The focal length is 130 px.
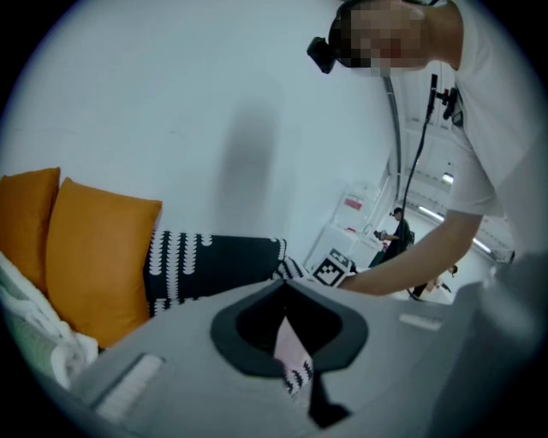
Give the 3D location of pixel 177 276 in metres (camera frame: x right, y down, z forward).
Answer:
(-0.403, 0.239, 0.424)

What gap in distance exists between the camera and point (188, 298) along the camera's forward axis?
475 millimetres

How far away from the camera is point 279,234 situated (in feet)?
2.751

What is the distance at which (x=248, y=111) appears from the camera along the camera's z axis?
0.425 meters

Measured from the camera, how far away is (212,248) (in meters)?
0.533

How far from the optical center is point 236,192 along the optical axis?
21.83 inches

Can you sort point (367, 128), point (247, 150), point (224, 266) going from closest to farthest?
point (247, 150) → point (224, 266) → point (367, 128)

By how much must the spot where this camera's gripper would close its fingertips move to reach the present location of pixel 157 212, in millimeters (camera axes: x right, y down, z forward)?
(-422, -73, 243)

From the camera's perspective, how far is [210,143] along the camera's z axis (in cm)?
40.7

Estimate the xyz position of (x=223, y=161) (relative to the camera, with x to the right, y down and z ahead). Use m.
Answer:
(-0.212, -0.225, 0.464)

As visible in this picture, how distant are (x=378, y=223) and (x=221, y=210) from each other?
465.3cm

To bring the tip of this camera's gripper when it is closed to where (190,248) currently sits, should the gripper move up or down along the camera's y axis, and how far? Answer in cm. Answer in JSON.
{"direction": "down", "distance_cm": 7.0}

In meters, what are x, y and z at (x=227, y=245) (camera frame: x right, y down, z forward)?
(-0.235, 0.133, 0.586)

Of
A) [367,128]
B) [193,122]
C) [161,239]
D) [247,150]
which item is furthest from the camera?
[367,128]

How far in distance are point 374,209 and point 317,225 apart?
281.1 centimetres

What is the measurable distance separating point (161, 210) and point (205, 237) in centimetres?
20.9

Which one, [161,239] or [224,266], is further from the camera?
[224,266]

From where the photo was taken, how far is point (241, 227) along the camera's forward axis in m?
0.646

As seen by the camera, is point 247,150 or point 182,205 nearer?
point 182,205

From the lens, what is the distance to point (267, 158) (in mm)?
570

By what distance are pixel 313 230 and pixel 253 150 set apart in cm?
79.8

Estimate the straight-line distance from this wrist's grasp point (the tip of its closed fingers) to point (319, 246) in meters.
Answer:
1.115

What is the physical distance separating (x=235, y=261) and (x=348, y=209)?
3.177 feet

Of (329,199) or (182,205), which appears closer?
(182,205)

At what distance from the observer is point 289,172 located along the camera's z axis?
2.223 ft

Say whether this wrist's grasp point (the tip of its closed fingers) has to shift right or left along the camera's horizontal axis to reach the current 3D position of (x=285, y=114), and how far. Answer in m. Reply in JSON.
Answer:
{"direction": "right", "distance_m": 0.033}

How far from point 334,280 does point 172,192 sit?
574 millimetres
